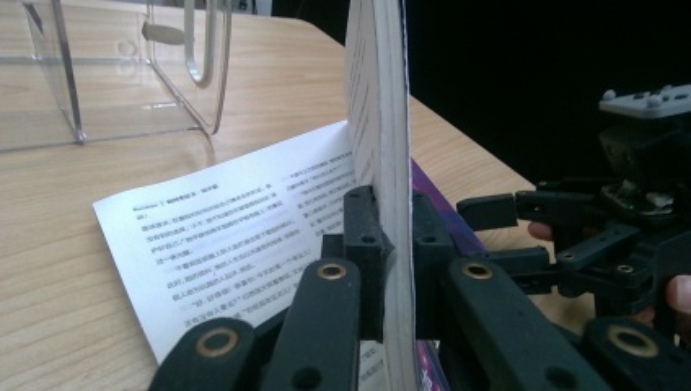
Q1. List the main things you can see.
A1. An open book, black grippers, a clear plastic stand, a wooden table, and part of a hand.

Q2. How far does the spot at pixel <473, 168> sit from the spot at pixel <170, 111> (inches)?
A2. approx 11.7in

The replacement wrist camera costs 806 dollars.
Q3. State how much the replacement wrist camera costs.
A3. 806 dollars

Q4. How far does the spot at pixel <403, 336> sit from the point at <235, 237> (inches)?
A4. It comes to 5.4in.

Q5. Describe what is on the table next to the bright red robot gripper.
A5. The gripper is black, not red; an open book is on the table by it.

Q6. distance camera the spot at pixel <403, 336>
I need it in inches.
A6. Estimated at 3.1in.

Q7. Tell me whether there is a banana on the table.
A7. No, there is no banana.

